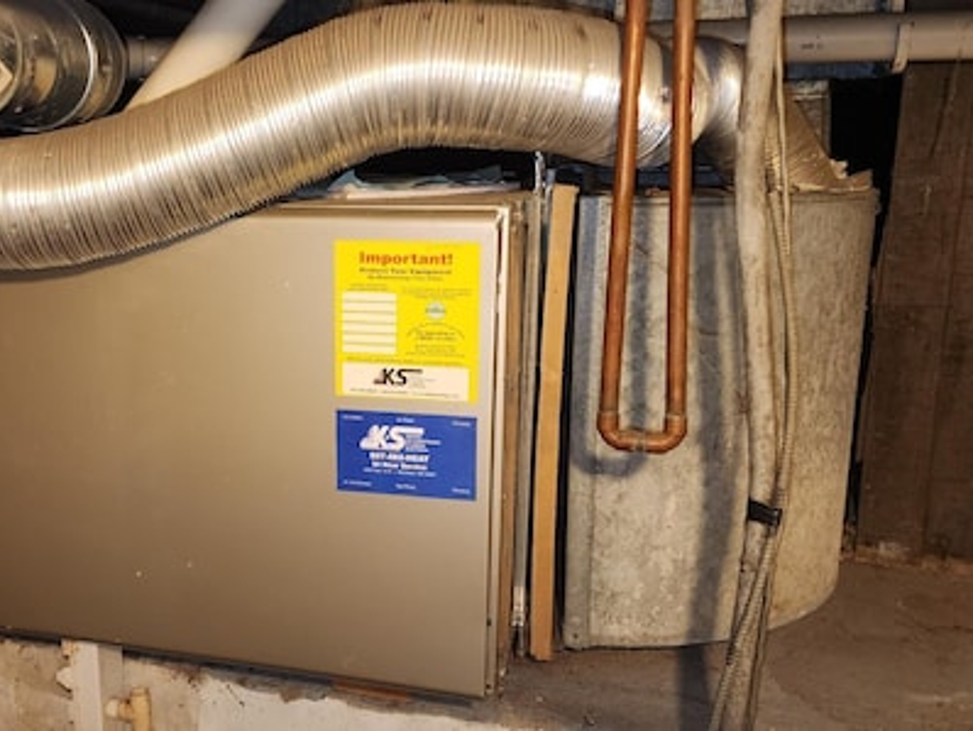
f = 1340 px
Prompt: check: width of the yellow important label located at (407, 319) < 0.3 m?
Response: Yes.

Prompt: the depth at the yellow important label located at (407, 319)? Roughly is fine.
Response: 1.2 m.

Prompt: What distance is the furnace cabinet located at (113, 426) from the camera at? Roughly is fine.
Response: 1.3 m.

